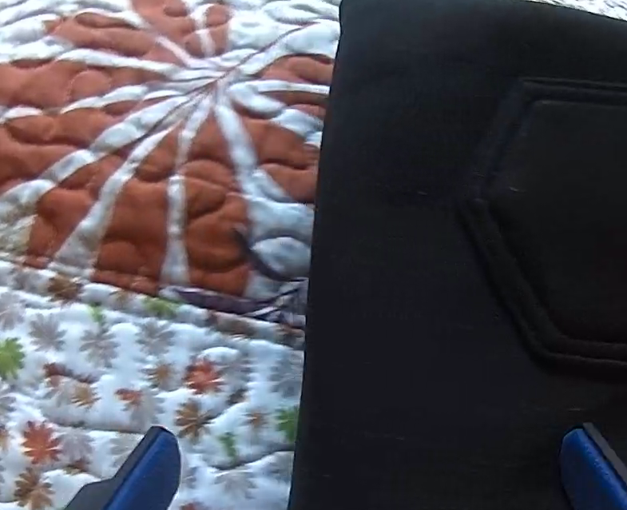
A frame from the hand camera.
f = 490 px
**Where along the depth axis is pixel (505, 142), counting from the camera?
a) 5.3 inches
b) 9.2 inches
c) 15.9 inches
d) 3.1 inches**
a) 5.3 inches

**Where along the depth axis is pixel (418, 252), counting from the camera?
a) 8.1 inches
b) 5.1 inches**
b) 5.1 inches

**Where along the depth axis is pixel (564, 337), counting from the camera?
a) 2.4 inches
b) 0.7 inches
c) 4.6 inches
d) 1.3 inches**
c) 4.6 inches

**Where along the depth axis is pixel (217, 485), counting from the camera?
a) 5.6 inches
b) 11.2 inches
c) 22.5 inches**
a) 5.6 inches

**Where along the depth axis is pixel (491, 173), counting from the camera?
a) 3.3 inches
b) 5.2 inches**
b) 5.2 inches

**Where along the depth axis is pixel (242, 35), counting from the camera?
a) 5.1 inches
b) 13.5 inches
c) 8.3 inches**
c) 8.3 inches

